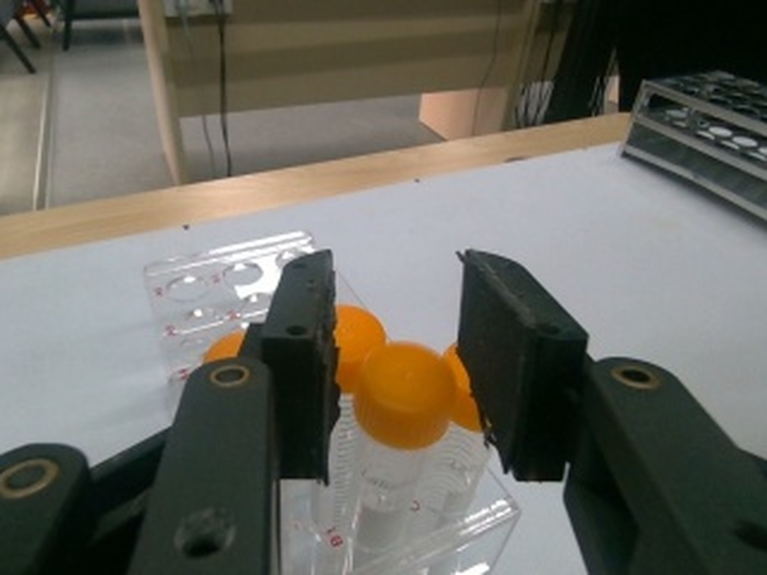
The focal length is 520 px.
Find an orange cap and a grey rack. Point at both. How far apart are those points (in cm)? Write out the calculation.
Orange cap: pixel (406, 382), depth ≈ 10.0 cm
Grey rack: pixel (741, 137), depth ≈ 42.3 cm
Gap across the image ≈ 34.4 cm
Depth gap = 42.3 − 10.0 = 32.3 cm
Total distance = √(gap across the image² + depth gap²) = √(34.4² + 32.3²) = 47.2 cm
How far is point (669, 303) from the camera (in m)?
0.335
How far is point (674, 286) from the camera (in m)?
0.349
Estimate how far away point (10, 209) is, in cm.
166.8
